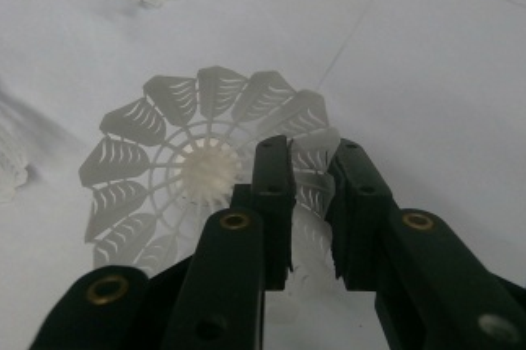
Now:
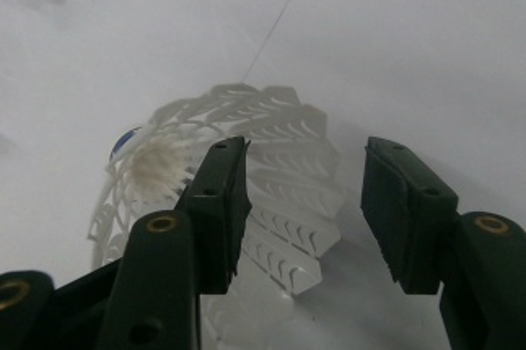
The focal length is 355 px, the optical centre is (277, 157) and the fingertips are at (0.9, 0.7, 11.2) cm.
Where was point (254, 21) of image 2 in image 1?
[315, 55]
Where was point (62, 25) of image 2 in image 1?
[132, 35]
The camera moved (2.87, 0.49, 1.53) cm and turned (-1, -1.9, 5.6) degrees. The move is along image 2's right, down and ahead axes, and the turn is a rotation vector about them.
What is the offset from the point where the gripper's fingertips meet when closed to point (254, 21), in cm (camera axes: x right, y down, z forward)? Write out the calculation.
Match in image 1: (315, 55)
Lens distortion: small
Corrected for the turn = (315, 55) rotated by (1, 1.9, -5.6) degrees = (317, 44)
Parallax in x = 317 - 254 = 63 px
Pixels from centre = 317 - 277 = 40 px
Depth = (focal length * move right - pixels from centre * move ahead) / parallax = (355 * 2.87 - 40 * 1.53) / 63 = (1018.85 - 61.2) / 63 = 957.65 / 63 = 15.2 cm
Right of the camera = (x - centre x) * depth / focal length = (254 - 277) * 15.2 / 355 = -1.0 cm
Down from the camera = (y - centre y) * depth / focal length = (21 - 157) * 15.2 / 355 = -5.8 cm
Offset = (right, down, depth) - fingertips = (-1.0, -5.8, 15.2) - (0.9, 0.7, 11.2) = (-1.9, -6.5, 4.0) cm
Would the fingertips close on that exact spot? no
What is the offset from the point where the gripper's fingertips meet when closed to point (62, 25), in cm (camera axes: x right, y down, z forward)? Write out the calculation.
Match in image 1: (132, 35)
Lens distortion: small
Corrected for the turn = (132, 35) rotated by (1, 1.9, -5.6) degrees = (133, 44)
Parallax in x = 133 - 62 = 71 px
Pixels from centre = 133 - 277 = -144 px
Depth = (focal length * move right - pixels from centre * move ahead) / parallax = (355 * 2.87 - (-144) * 1.53) / 71 = (1018.85 - (-220.32)) / 71 = 1239.17 / 71 = 17.5 cm
Right of the camera = (x - centre x) * depth / focal length = (62 - 277) * 17.5 / 355 = -10.6 cm
Down from the camera = (y - centre y) * depth / focal length = (25 - 157) * 17.5 / 355 = -6.5 cm
Offset = (right, down, depth) - fingertips = (-10.6, -6.5, 17.5) - (0.9, 0.7, 11.2) = (-11.5, -7.2, 6.3) cm
Would the fingertips close on that exact spot? no
